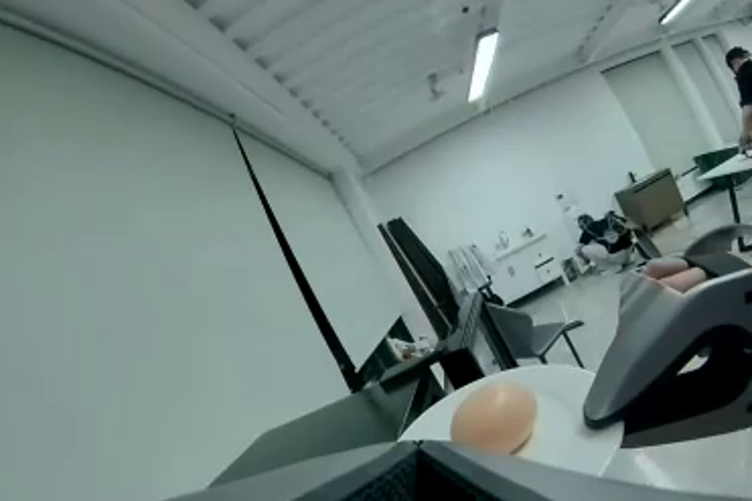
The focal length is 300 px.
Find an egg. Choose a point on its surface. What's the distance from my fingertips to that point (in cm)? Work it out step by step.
Where the fingertips would meet: at (438, 432), depth ~ 11.0 cm
Egg: at (497, 418), depth ~ 15.9 cm
Forward = object depth - fingertip depth = 15.9 - 11.0 = 4.9 cm
Right of the fingertips ~ 3.6 cm
Down from the fingertips ~ 1.7 cm
Straight-line distance = sqrt(forward**2 + right**2 + down**2) = sqrt(4.9**2 + 3.6**2 + 1.7**2) = 6.3 cm
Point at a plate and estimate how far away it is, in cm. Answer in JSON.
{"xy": [562, 441], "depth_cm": 14.6}
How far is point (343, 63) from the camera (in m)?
2.213
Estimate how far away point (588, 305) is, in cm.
307.2
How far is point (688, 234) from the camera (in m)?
3.199
